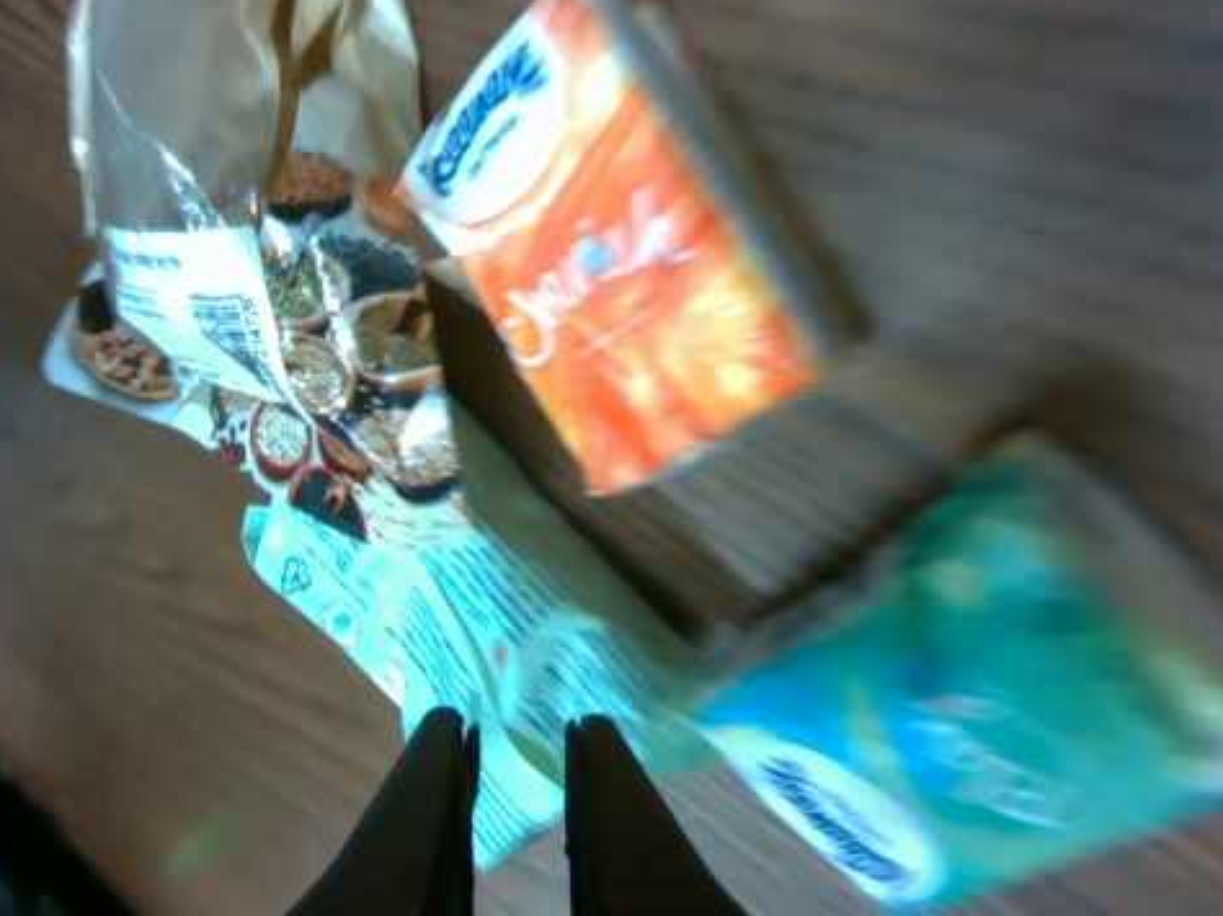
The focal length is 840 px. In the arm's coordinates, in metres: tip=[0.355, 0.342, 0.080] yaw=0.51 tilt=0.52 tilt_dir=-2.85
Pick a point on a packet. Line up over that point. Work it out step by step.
Packet: at (581, 189)
Going straight down, the gripper lands at: (753, 509)
Error right in the image ≈ -0.024 m
Error up in the image ≈ 0.060 m
Image right, in the arm's axes = (cos(yaw), sin(yaw)) = (cos(0.51), sin(0.51)) = (0.873, 0.488)
Image up, in the arm's axes = (-sin(yaw), cos(yaw)) = (-0.488, 0.873)
Move = error right × image right + error up × image up = -0.024 × (0.873, 0.488) + 0.060 × (-0.488, 0.873) = (-0.050, 0.041) m
Target = tip + move = (0.355, 0.342) + (-0.050, 0.041) = (0.305, 0.383) m
Distance to move = √((-0.050)² + 0.041²) = 0.065 m
Lined up before the move (within 0.02 m)? 0.065 ≥ 0.02, so no
